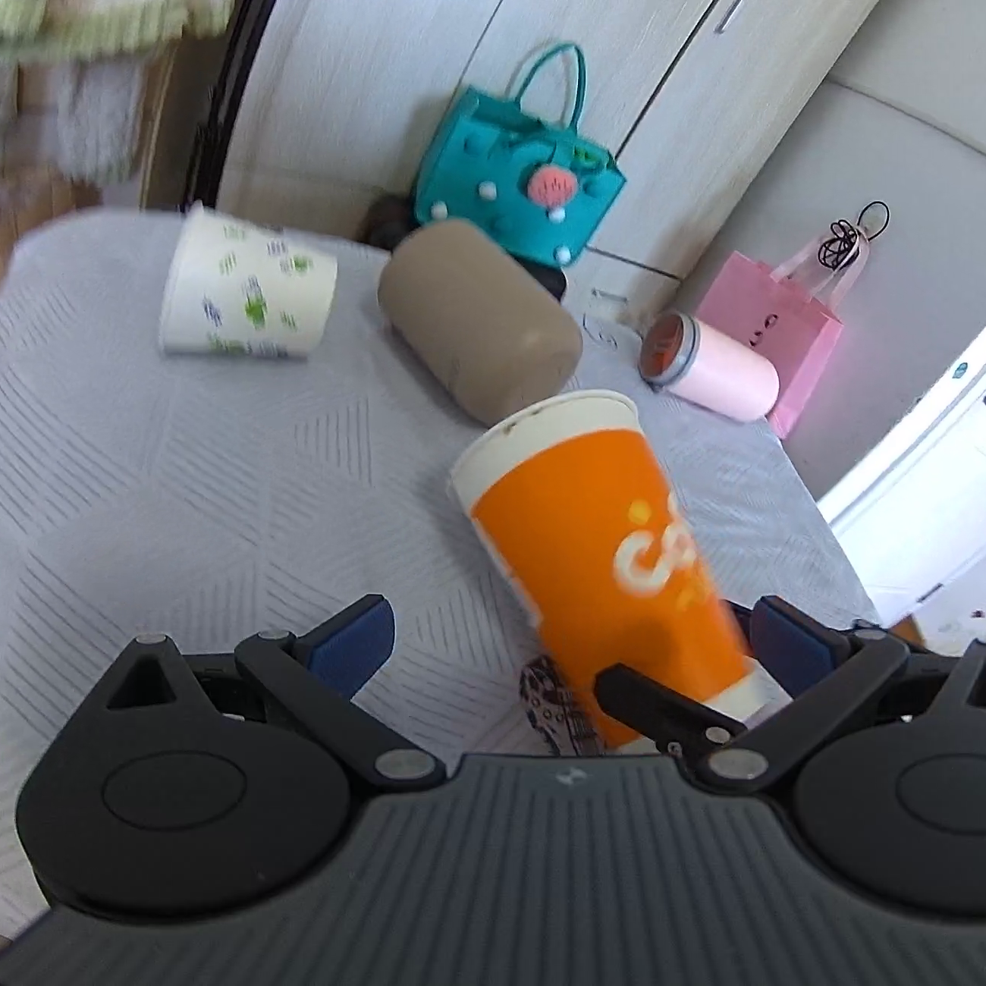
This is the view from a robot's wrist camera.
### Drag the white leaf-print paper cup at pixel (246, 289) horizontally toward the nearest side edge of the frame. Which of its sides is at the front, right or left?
left

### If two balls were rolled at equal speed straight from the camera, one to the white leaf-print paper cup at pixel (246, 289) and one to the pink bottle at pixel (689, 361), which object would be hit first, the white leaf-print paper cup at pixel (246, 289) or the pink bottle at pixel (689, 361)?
the white leaf-print paper cup

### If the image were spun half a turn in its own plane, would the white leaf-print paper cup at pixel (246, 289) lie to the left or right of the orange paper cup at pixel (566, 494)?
right

